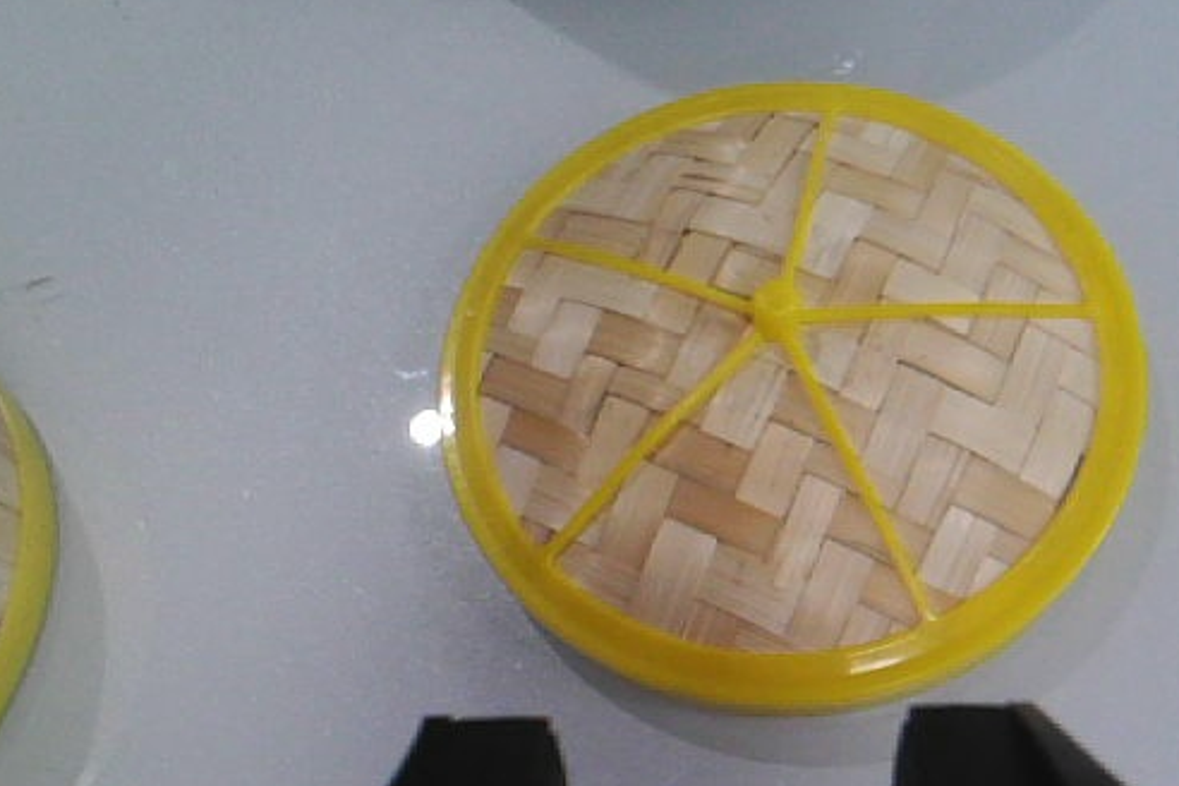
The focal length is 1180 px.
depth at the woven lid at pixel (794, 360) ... 13.9 in
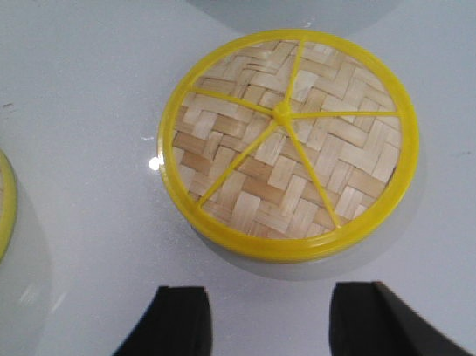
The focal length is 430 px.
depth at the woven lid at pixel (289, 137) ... 13.7 in
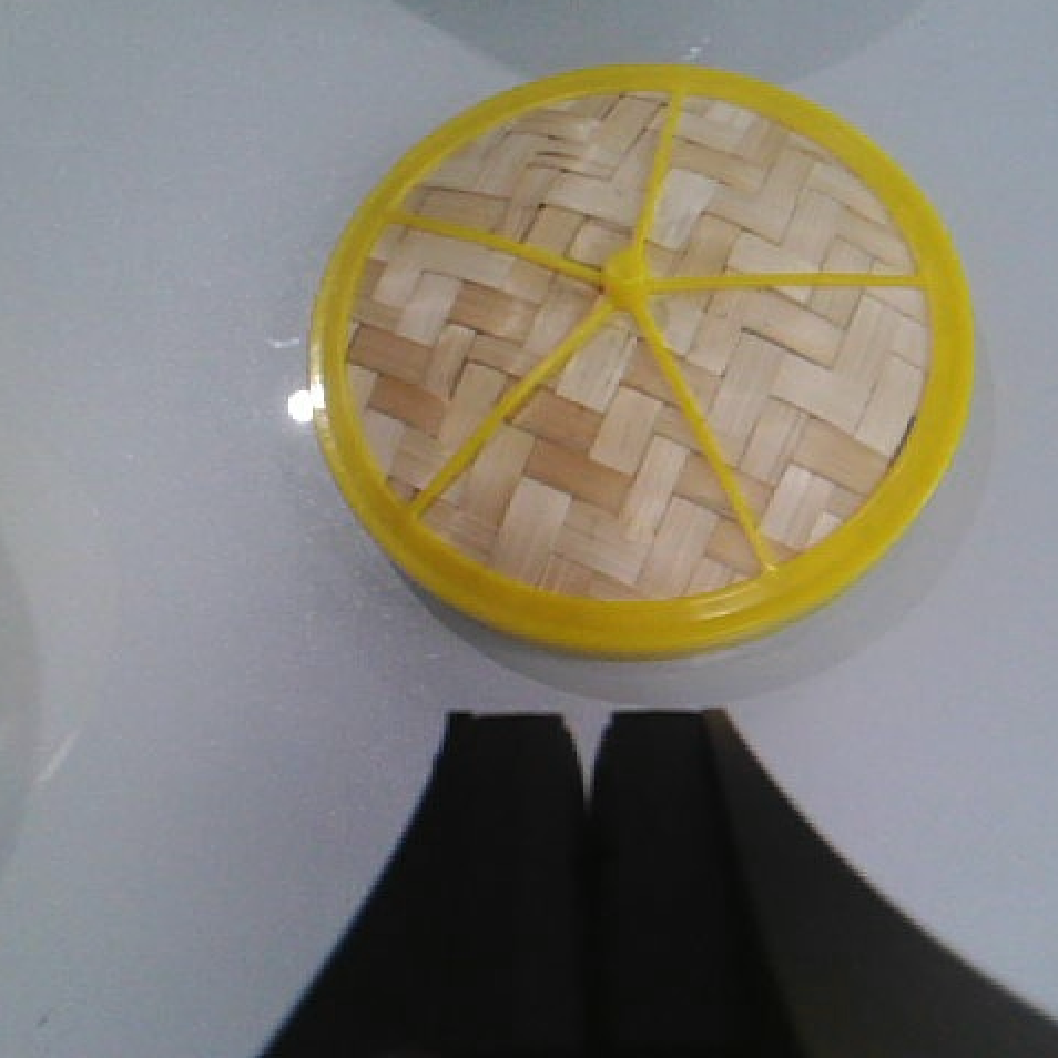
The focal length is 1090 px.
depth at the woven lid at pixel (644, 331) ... 13.5 in
